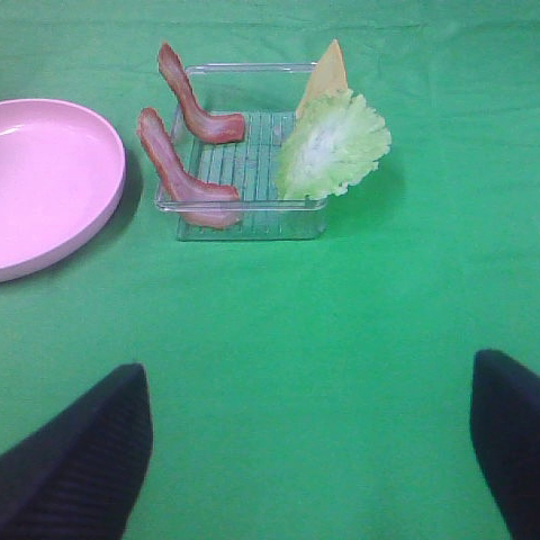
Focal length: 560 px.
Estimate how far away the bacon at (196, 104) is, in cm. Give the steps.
Actual size ≈ 9.6 cm
Edge pixels: (158, 68), (235, 141)
Size in pixels = √((235 - 158)² + (141 - 68)²) = 106 px
Depth = focal length × actual size / size in pixels = 560 × 9.6 / 106 = 50.7 cm
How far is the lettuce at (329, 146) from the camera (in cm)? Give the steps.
Actual size ≈ 10.3 cm
Edge pixels: (278, 193), (372, 109)
Size in pixels = √((372 - 278)² + (193 - 109)²) = 126 px
Depth = focal length × actual size / size in pixels = 560 × 10.3 / 126 = 45.8 cm
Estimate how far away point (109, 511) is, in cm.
9.7
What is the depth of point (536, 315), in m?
0.409
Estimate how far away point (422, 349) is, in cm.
39.2
